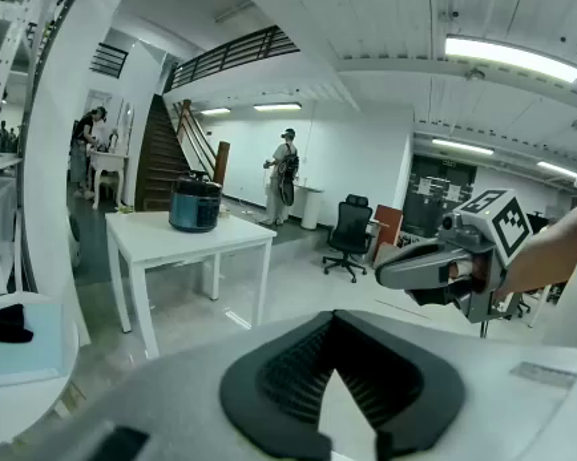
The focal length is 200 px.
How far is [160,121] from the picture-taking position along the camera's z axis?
176.32 inches

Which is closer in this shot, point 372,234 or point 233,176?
point 372,234

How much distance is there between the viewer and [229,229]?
116.7cm

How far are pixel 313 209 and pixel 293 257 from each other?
1.077 m

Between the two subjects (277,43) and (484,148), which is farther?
(277,43)

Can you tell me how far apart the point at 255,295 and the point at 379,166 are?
3.049 metres

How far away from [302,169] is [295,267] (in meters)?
2.279

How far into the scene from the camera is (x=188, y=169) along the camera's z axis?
13.487ft

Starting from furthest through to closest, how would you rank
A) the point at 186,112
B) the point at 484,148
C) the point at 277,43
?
the point at 186,112
the point at 277,43
the point at 484,148

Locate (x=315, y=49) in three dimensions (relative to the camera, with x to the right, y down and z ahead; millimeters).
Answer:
(226, -2067, 1780)

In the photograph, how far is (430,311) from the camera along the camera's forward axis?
6.087ft

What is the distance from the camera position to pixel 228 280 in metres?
2.069

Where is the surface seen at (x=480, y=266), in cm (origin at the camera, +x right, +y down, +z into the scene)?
(21.2, 4.6, 16.2)

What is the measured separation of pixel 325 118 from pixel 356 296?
11.201 feet

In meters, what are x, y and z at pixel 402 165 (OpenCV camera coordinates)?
(1.969, -1.146, 3.033)

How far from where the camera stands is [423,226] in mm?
4994

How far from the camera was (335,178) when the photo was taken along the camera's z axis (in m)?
3.712

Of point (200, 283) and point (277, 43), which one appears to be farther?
point (277, 43)

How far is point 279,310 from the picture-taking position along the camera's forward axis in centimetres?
176.2

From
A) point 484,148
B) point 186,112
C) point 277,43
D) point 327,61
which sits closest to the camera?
point 327,61

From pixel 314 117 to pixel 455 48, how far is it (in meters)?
3.024

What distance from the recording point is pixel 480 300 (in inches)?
6.83

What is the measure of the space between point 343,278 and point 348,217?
92.7cm
